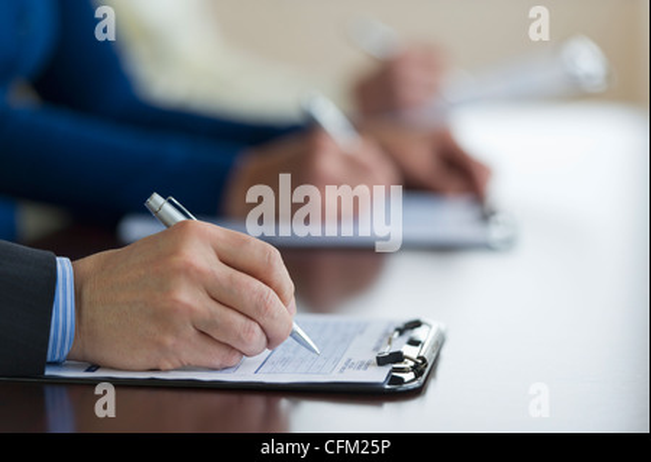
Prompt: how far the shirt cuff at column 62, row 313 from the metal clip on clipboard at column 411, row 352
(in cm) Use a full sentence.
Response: The real-world distance between the shirt cuff at column 62, row 313 and the metal clip on clipboard at column 411, row 352 is approximately 22.3 cm.

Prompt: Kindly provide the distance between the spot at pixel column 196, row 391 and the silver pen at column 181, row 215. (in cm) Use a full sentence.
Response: Between the spot at pixel column 196, row 391 and the silver pen at column 181, row 215, the distance is 11.8 cm.

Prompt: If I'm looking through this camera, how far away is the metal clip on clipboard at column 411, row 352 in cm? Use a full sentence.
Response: In camera coordinates, the metal clip on clipboard at column 411, row 352 has a depth of 102.5 cm.

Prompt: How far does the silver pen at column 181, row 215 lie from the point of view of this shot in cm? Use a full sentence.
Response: From the lens, the silver pen at column 181, row 215 is about 101.9 cm away.

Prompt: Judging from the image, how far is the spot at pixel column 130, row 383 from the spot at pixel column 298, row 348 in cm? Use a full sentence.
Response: The distance from the spot at pixel column 130, row 383 to the spot at pixel column 298, row 348 is 12.6 cm.

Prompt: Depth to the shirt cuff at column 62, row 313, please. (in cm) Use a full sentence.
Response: In camera coordinates, the shirt cuff at column 62, row 313 has a depth of 99.8 cm.

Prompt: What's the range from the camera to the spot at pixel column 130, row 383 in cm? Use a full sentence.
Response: In camera coordinates, the spot at pixel column 130, row 383 has a depth of 98.4 cm.

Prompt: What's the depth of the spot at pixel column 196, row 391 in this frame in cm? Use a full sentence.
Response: Relative to the camera, the spot at pixel column 196, row 391 sits at a depth of 97.3 cm.

